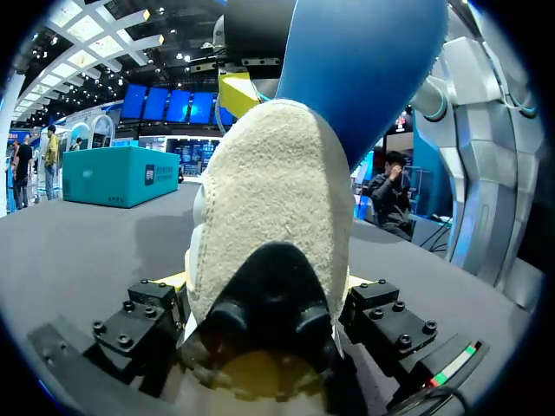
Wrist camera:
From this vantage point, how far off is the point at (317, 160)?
0.06 m.

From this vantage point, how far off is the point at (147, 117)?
4.36 m.

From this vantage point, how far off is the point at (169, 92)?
4.35 m.

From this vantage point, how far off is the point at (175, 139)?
4.81 m.

